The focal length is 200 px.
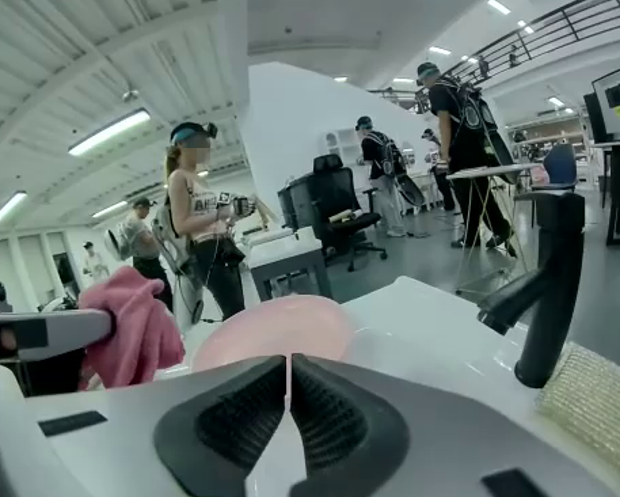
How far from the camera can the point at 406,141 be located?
410.9cm

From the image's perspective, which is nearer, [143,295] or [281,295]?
[143,295]

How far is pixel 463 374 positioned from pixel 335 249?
2.172 m

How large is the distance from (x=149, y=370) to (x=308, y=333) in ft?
0.878

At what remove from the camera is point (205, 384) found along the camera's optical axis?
63 millimetres

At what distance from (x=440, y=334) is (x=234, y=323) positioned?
35.8cm

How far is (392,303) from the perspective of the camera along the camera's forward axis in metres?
0.385

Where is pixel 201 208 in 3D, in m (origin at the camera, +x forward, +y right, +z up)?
(0.955, -0.551, 0.209)

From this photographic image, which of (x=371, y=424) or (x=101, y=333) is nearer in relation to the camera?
(x=371, y=424)

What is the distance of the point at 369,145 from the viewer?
93.90 inches

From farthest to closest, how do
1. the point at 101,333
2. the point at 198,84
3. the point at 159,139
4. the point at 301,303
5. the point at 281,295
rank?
the point at 159,139
the point at 198,84
the point at 281,295
the point at 301,303
the point at 101,333

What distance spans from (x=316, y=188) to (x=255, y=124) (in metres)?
1.601

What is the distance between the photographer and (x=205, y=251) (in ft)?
3.242

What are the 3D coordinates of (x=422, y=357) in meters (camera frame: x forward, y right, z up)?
(0.246, 0.156, -0.146)

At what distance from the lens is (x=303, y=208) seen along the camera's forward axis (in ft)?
8.255

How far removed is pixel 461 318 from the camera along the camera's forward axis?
27.6 cm

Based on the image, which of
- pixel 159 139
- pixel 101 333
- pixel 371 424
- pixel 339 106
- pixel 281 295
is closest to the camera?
pixel 371 424

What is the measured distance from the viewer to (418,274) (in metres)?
1.528

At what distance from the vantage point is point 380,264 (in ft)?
6.370

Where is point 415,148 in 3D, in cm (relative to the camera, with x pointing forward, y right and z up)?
(420.5, 241.2, 223.6)

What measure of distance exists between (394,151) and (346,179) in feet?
2.471

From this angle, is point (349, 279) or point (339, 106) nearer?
point (349, 279)

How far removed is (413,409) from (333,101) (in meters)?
4.475
